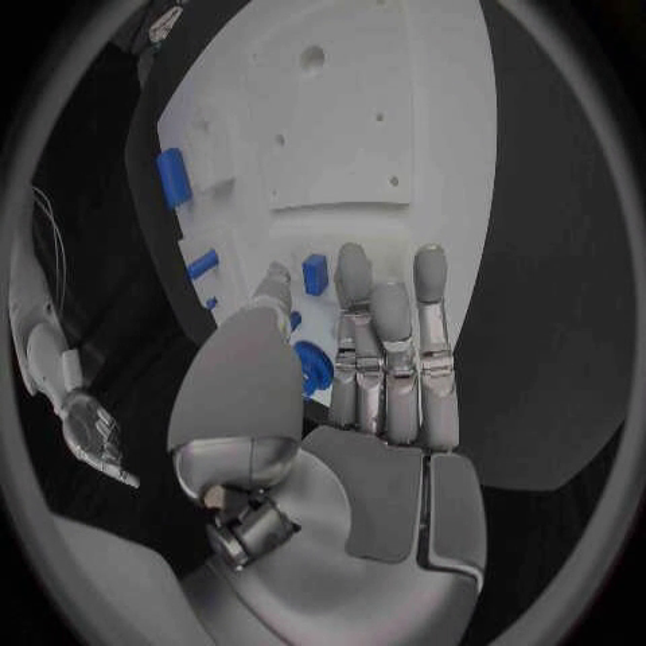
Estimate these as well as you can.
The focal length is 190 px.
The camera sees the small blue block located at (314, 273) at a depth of 127mm.
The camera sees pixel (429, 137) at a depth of 77mm.
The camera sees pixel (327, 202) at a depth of 116mm.
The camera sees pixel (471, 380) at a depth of 147mm.
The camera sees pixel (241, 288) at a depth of 210mm.
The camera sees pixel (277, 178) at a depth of 122mm.
